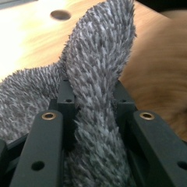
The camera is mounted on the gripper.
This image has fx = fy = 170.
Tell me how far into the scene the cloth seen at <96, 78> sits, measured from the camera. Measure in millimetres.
87

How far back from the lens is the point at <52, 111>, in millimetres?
77

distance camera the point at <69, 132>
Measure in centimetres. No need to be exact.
8

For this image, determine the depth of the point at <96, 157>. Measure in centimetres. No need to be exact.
7

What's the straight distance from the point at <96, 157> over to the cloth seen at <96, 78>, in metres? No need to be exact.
0.04

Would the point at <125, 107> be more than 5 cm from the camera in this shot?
Yes.

